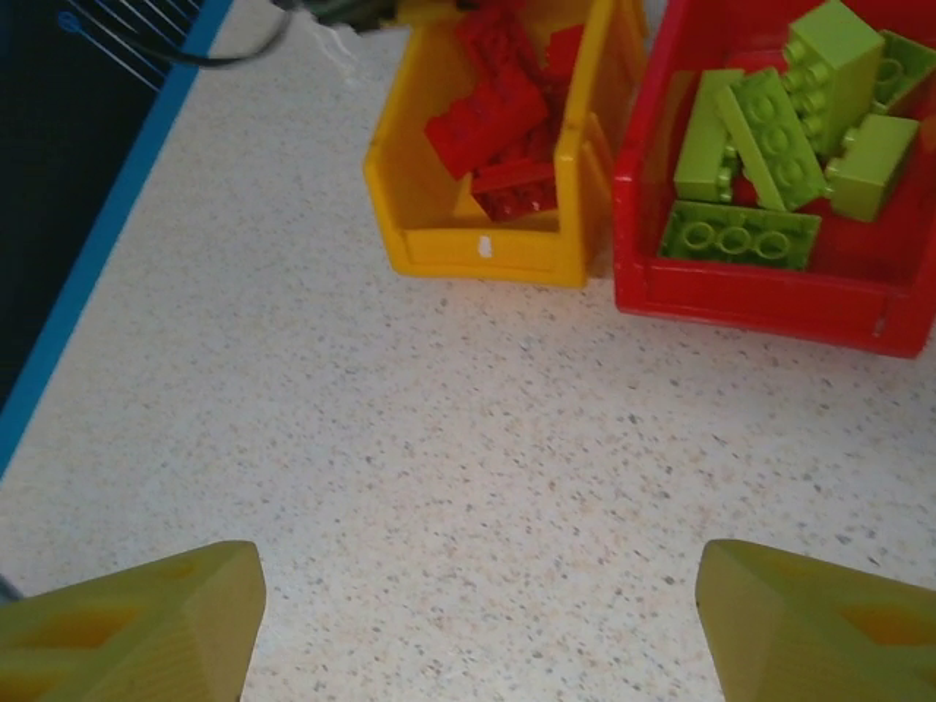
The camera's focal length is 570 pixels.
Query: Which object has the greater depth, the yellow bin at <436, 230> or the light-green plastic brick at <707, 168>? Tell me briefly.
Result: The yellow bin is deeper.
